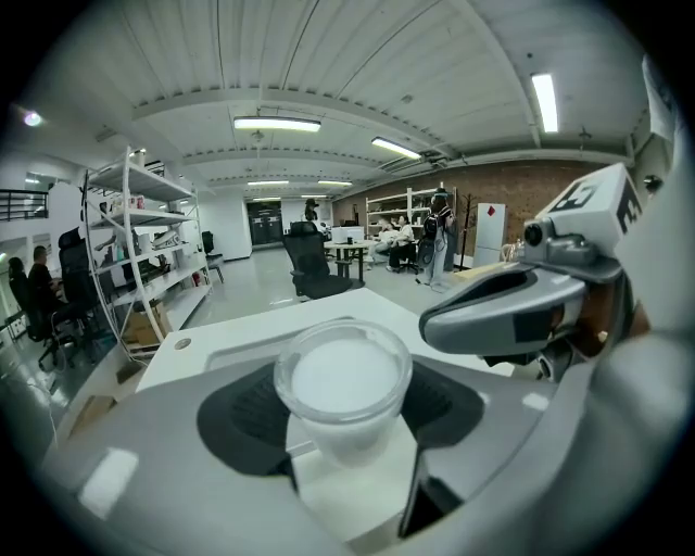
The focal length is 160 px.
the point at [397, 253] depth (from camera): 123.0in
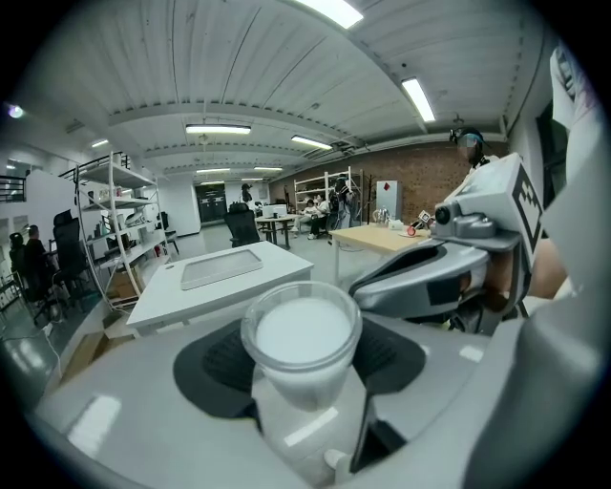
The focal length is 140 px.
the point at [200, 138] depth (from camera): 72.2in
